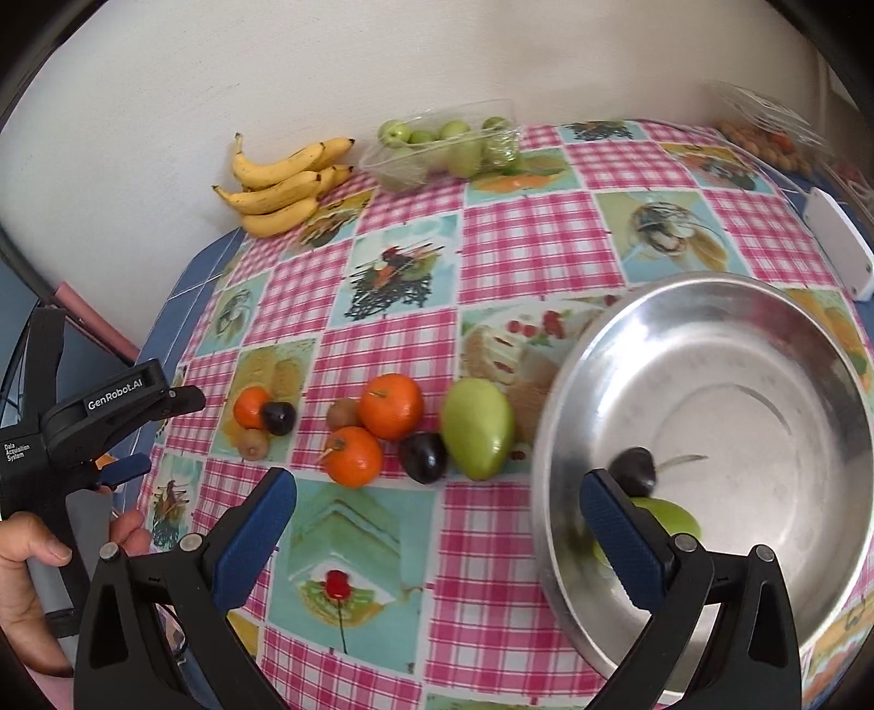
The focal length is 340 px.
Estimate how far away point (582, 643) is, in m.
0.094
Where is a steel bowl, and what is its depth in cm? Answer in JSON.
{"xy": [714, 366], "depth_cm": 15.1}
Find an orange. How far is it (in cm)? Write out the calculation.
Position in the image: (393, 403)
Edges: (381, 438), (402, 374)
Span in pixels = sqrt((402 - 381)^2 + (438 - 374)^2) = 67 px
True span ≈ 3.9 cm
Distance = focal length * true span / span in pixels = 340 * 3.9 / 67 = 19.8 cm
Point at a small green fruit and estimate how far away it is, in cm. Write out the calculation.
Position in the image: (478, 425)
Edges: (477, 378), (477, 480)
Span in pixels = 480 - 378 = 102 px
True span ≈ 5.2 cm
Distance = focal length * true span / span in pixels = 340 * 5.2 / 102 = 17.3 cm
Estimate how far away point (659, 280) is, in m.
0.156
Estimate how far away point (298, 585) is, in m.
0.178
